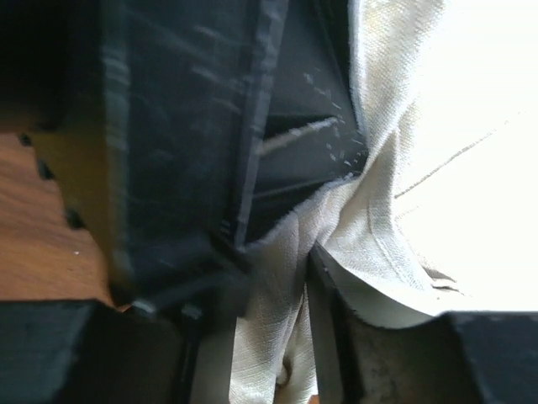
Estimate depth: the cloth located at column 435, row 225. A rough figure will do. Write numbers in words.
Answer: One hundred fifty-four millimetres.
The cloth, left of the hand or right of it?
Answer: Right.
